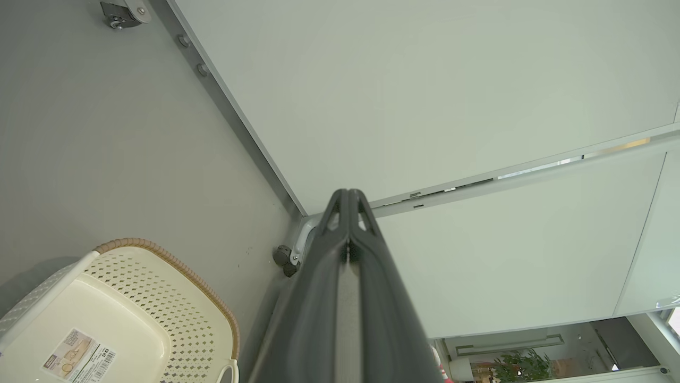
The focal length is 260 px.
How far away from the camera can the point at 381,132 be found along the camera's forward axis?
0.768 meters

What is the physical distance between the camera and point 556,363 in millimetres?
3768

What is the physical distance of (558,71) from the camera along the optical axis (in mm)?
619

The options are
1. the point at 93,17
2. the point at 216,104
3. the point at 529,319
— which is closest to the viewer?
the point at 93,17

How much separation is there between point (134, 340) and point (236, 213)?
37.6 cm

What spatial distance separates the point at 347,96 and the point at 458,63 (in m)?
0.288

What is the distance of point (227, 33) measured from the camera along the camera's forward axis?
0.653 metres

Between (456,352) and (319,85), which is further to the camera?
(456,352)

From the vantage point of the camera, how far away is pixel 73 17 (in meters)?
0.466

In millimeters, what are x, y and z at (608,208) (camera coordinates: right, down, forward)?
(893, 83, 830)

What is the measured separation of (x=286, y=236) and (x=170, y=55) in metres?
0.649

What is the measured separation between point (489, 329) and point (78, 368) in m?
1.553

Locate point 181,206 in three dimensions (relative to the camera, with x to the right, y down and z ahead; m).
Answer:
(-0.364, 0.054, 0.596)

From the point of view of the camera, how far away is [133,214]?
49.4cm

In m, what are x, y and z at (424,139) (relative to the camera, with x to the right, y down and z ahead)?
(0.247, -0.128, 0.767)

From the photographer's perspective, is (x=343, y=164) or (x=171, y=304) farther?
(x=343, y=164)

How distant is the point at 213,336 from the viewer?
0.463 meters

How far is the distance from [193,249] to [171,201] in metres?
0.120

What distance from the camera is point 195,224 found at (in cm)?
61.6

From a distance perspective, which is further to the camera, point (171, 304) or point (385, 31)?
point (385, 31)

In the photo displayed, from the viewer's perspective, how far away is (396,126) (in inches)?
29.57

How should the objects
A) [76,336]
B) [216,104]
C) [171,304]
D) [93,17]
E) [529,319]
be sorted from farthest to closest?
1. [529,319]
2. [216,104]
3. [93,17]
4. [171,304]
5. [76,336]

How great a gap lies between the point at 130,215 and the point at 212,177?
23.2 centimetres
